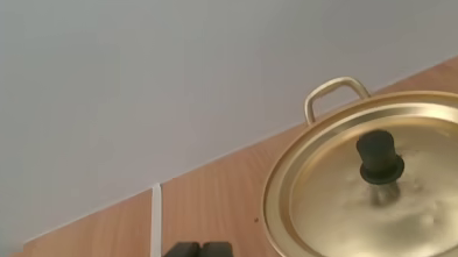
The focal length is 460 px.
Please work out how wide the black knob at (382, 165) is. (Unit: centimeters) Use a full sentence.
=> Side to side, the width of the black knob at (382, 165) is about 2.3 cm.
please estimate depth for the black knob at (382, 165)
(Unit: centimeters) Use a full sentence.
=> From the lens, the black knob at (382, 165) is about 27.8 cm away.
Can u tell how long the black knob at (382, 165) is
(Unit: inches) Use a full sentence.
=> At full length, the black knob at (382, 165) measures close to 1.3 in.
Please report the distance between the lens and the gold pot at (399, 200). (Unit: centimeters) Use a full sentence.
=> Measured from the camera, the gold pot at (399, 200) is 26.9 cm away.
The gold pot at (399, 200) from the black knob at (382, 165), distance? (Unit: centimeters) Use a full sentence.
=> The direct distance between the gold pot at (399, 200) and the black knob at (382, 165) works out to 2.3 cm.
